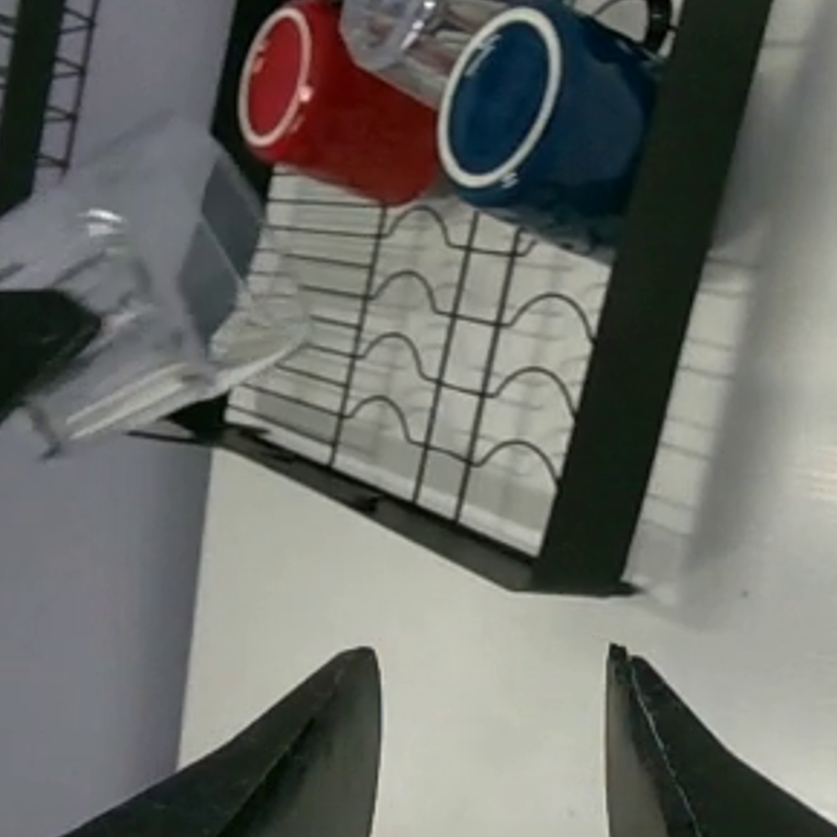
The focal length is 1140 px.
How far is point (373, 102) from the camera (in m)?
0.57
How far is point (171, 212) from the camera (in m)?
0.32
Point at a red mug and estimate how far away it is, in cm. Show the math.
Pixel: (321, 119)
Opposite edges: (257, 36), (405, 202)
Span in the image = √((405 - 257)² + (202 - 36)²) = 222 px
Actual span ≈ 11.2 cm
Distance = focal length × actual span / span in the image = 1140 × 11.2 / 222 = 57.5 cm
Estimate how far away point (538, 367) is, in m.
0.54
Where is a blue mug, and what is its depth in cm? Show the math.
Pixel: (546, 105)
Opposite edges: (515, 222), (575, 12)
Span in the image = √((575 - 515)² + (222 - 12)²) = 218 px
Actual span ≈ 8.0 cm
Distance = focal length × actual span / span in the image = 1140 × 8.0 / 218 = 41.8 cm
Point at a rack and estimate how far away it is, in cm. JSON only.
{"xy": [477, 393], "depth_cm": 57.5}
